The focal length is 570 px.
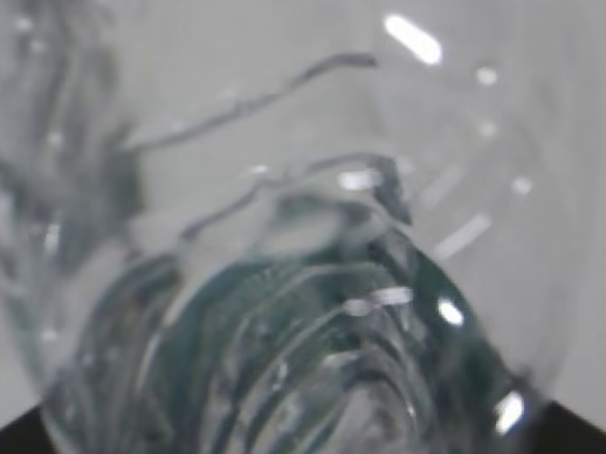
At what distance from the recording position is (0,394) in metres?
0.311

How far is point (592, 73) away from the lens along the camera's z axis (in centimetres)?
41.7

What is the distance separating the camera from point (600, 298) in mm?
410

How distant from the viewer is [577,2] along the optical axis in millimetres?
419

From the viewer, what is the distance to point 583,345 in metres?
0.411

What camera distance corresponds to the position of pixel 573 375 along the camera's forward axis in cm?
40.8
